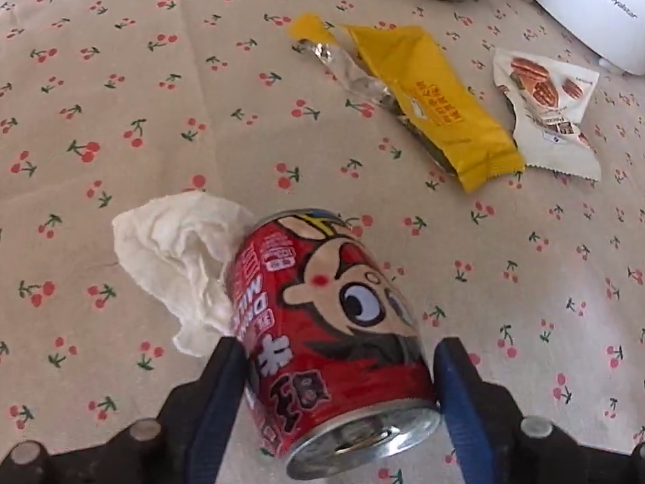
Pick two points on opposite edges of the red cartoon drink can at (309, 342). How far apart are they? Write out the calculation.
Real size: about 5.0 cm
Endpoints: (249, 360), (412, 314)
Size in the image = sqrt((412 - 249)^2 + (360 - 314)^2) = 169 px
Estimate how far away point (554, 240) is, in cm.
23.0
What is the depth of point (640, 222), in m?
0.263
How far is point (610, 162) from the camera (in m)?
0.281
